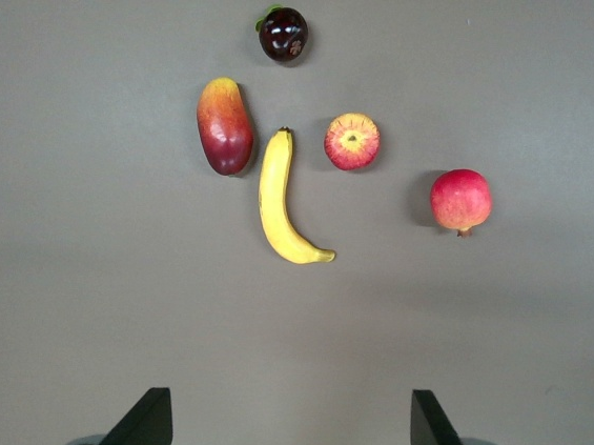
For an observer opposite the camera and looking at it, does the pomegranate appear to the left of the banana?
Answer:
Yes
From the viewpoint of someone facing the lens, which side is the pomegranate on when compared to the apple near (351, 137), right or left?
Answer:
Left
